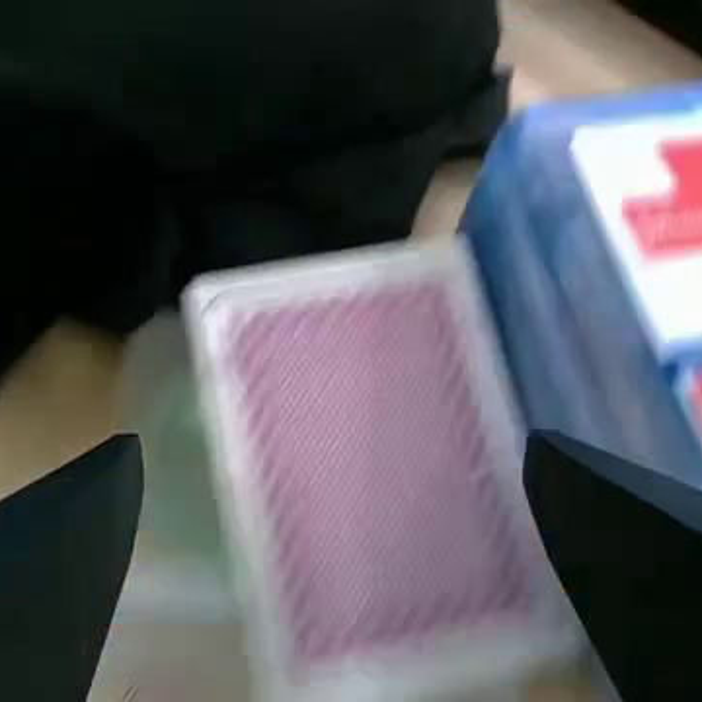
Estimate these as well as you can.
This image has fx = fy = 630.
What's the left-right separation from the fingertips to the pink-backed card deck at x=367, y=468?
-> 0.7 cm right
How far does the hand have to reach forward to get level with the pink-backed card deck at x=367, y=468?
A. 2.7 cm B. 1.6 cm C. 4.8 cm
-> B
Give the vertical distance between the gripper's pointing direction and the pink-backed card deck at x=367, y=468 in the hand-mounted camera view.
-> 1.1 cm down
